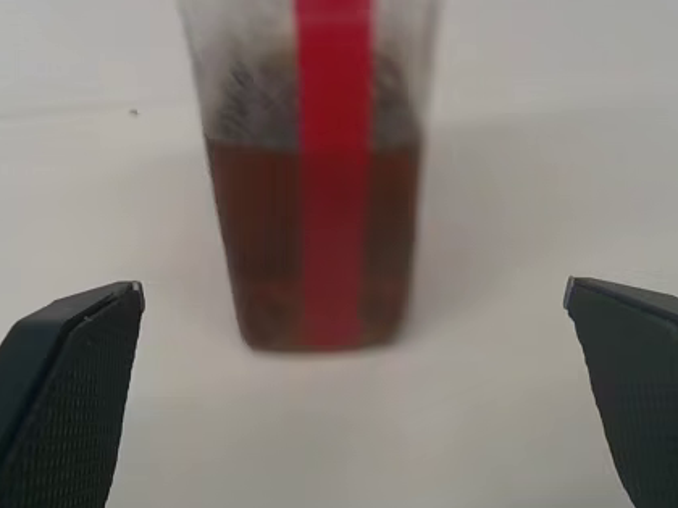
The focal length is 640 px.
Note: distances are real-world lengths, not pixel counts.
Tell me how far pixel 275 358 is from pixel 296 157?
52 millimetres

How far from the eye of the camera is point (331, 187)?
0.124 m

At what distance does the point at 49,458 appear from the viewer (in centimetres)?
6.5

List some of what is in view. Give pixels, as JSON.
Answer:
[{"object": "reddish-brown drink", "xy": [263, 234]}]

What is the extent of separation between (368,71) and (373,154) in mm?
17

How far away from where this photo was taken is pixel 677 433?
0.251ft

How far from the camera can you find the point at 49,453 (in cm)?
6.5

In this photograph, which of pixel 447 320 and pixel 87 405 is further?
pixel 447 320

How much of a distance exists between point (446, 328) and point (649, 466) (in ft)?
0.243

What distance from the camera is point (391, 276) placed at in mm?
142

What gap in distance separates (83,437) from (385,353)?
8.7 cm

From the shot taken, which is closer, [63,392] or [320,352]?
[63,392]

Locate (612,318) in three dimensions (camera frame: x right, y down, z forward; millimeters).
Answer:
(38, 9, 90)

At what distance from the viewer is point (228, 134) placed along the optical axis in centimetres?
11.7

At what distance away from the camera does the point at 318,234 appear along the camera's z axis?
0.427 feet

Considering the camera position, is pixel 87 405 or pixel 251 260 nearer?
pixel 87 405

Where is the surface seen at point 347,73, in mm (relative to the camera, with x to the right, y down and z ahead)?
(2, -31, 109)

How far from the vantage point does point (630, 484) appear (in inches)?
3.39
